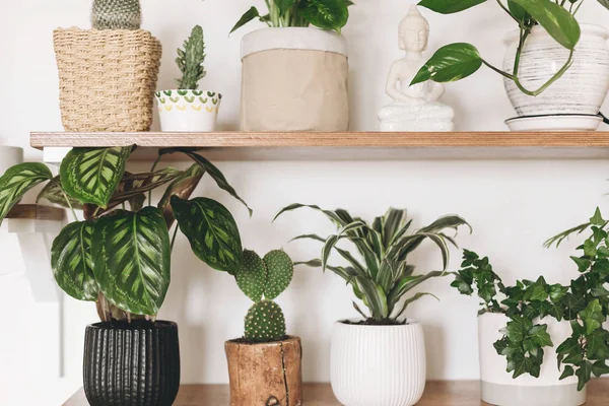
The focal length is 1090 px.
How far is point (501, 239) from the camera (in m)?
1.62
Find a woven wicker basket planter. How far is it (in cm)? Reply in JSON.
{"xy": [107, 78], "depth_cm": 143.0}
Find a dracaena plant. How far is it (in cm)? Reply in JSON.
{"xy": [381, 257], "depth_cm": 146.1}
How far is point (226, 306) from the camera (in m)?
1.62
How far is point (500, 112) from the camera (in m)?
1.63
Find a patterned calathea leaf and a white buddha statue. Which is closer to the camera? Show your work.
Patterned calathea leaf: pixel (132, 259), depth: about 131.7 cm
White buddha statue: pixel (419, 94), depth: about 147.7 cm
Compare the depths: 131.7 < 147.7
Closer: patterned calathea leaf
